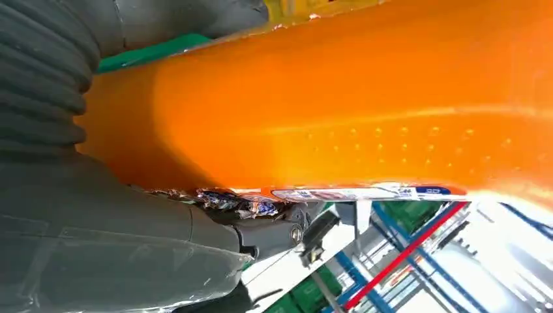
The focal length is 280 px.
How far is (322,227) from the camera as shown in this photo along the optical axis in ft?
2.73

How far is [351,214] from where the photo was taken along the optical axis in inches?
34.87

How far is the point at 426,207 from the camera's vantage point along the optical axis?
272.3 cm

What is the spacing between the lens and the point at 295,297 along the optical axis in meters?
2.48

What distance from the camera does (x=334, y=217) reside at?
849 mm

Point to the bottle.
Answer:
(339,105)
